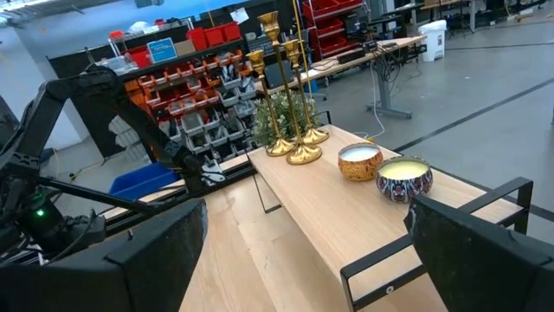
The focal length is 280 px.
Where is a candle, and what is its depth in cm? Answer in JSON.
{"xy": [407, 169], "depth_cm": 32.7}
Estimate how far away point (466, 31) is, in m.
6.141
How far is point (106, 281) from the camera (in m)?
0.054
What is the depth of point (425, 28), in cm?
483.3
